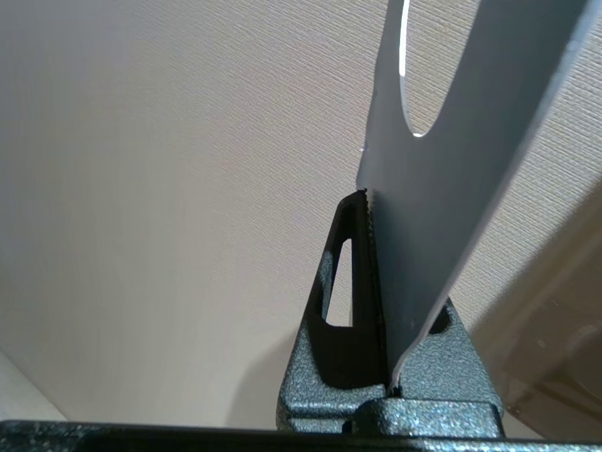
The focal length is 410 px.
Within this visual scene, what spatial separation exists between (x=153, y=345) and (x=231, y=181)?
23.5cm

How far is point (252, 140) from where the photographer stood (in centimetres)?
19.2

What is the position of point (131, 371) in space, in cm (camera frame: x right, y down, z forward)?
(-18.7, 16.0, 45.5)

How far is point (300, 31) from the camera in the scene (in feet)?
0.52

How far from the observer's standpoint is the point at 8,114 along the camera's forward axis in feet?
1.17

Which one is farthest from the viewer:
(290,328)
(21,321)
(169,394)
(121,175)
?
(21,321)

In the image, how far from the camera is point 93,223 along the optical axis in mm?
345

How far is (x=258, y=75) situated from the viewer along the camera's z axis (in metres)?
0.18

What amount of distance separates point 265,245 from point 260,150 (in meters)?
0.05

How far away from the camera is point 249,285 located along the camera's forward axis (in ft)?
0.80

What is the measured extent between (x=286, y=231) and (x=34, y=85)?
23.8 cm

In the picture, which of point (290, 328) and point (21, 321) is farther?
point (21, 321)

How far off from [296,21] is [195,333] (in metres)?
0.24

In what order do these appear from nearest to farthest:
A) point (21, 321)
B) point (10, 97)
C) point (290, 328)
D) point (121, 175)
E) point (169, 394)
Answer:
point (290, 328)
point (121, 175)
point (10, 97)
point (169, 394)
point (21, 321)

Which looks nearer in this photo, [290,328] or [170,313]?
[290,328]

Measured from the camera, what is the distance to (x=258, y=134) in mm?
188

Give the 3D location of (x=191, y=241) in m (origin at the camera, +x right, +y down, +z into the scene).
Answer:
(-0.069, 0.010, 0.261)

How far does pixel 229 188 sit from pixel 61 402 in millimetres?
839

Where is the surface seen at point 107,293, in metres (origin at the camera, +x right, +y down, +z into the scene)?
(-0.184, 0.065, 0.396)

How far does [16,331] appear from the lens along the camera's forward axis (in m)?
0.76

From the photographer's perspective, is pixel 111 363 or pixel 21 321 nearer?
pixel 111 363

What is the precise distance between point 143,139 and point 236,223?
0.261ft

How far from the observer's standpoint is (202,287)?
278 mm
